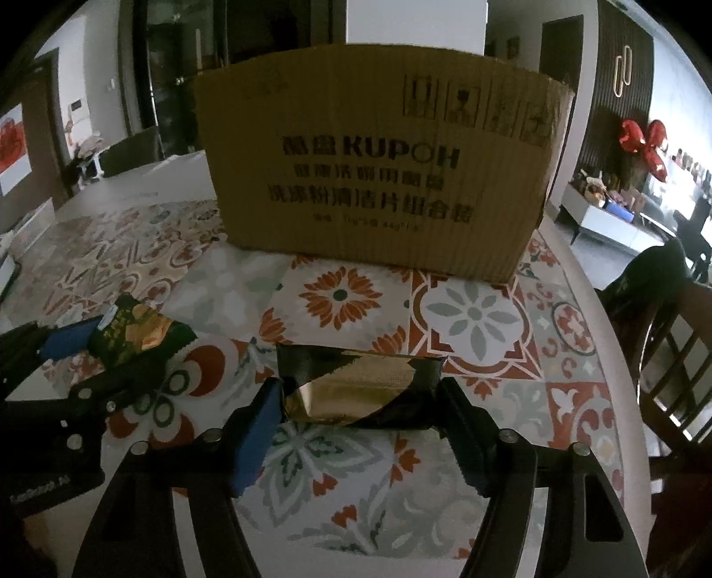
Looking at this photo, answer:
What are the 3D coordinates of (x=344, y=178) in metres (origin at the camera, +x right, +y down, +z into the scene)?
(-0.010, -0.076, 0.151)

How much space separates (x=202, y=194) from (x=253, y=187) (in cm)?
21.5

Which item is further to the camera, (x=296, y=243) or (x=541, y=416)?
(x=296, y=243)

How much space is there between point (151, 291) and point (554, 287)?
341 millimetres

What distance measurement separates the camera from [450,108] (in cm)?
10.6

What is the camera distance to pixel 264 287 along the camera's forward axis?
7.29 inches

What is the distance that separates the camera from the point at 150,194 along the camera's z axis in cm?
34.5

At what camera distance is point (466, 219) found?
6.06 inches

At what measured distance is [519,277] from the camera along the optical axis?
0.197 metres

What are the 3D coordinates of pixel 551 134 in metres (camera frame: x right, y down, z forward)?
(0.101, -0.091, 0.098)

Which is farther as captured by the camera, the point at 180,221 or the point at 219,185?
the point at 180,221

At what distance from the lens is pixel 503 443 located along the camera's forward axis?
6.6cm

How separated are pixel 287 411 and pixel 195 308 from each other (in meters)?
0.115

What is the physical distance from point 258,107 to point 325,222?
0.090m

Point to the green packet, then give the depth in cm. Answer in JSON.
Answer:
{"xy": [138, 336], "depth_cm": 10.7}

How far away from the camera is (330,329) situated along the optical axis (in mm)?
162

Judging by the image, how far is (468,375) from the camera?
14.1 centimetres

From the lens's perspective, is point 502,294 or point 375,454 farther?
point 502,294
